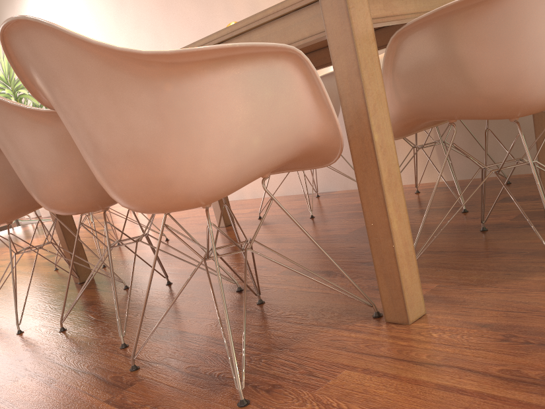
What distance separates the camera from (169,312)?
204cm

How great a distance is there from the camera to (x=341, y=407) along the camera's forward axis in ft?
3.61

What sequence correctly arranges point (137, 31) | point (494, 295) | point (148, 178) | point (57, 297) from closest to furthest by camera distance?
point (148, 178) → point (494, 295) → point (57, 297) → point (137, 31)

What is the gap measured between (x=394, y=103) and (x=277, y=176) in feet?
8.64

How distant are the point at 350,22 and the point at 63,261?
9.73ft

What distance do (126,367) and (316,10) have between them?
3.45 ft

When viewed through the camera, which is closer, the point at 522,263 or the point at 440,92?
the point at 440,92

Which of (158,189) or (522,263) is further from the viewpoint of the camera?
(522,263)

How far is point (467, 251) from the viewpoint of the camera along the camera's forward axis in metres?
1.89

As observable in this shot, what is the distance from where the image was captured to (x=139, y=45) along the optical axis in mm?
5037

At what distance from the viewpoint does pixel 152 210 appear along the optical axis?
4.38 ft

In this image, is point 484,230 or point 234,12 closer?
point 484,230

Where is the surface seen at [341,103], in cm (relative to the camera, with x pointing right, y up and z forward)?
(16, 23, 139)

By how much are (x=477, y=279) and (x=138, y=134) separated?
1.00 m

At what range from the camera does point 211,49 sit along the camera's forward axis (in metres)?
1.10

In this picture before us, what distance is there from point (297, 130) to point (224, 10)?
120 inches

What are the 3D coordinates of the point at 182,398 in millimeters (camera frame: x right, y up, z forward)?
(-210, -449, 1315)

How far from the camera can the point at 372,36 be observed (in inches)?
53.5

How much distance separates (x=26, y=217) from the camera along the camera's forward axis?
8.39 metres

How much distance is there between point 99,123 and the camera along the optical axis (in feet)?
4.05

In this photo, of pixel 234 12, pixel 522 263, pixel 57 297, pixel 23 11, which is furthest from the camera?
pixel 23 11

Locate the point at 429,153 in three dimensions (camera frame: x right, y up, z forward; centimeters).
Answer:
(87, 28, 327)

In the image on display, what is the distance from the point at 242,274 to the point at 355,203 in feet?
3.76
